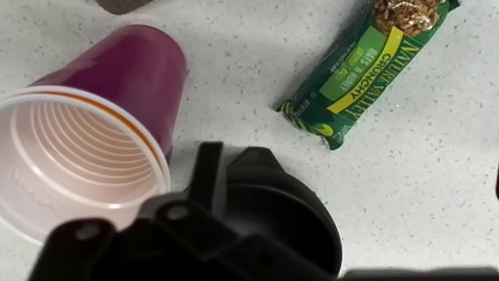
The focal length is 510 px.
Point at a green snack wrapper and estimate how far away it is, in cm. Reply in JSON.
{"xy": [387, 36], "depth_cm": 29.2}
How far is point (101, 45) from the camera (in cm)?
29.1
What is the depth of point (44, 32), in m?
0.340
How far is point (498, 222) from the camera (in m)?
0.385
